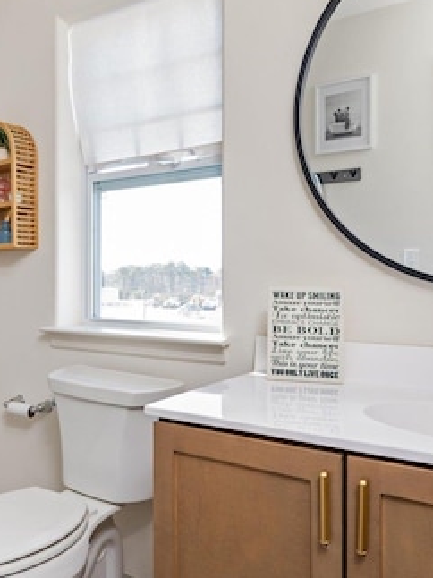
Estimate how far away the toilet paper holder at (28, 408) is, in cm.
188.3
